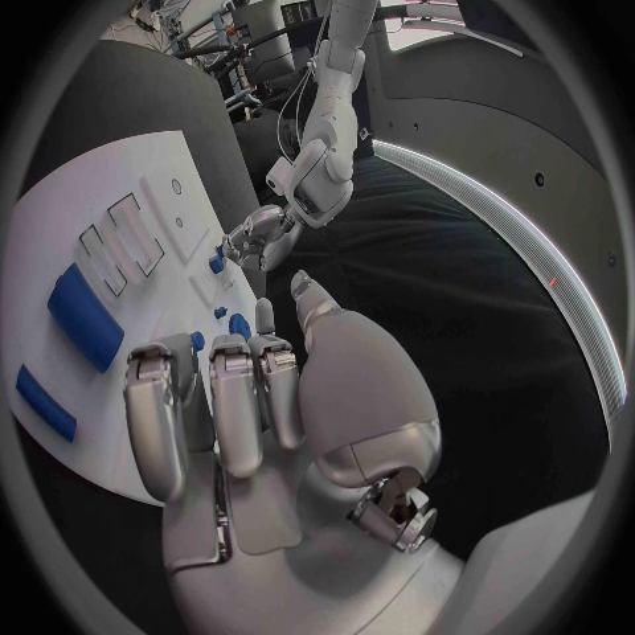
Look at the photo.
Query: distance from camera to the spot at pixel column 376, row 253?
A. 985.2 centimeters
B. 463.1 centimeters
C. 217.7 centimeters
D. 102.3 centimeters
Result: D
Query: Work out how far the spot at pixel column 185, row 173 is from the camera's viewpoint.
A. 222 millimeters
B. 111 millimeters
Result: A
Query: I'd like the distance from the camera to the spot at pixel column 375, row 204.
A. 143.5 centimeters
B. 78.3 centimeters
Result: A
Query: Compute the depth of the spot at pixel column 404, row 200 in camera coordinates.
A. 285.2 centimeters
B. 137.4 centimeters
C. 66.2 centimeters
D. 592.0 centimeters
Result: B
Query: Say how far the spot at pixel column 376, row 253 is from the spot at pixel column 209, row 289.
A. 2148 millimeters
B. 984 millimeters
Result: B
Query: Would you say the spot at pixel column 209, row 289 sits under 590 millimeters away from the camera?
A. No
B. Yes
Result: B
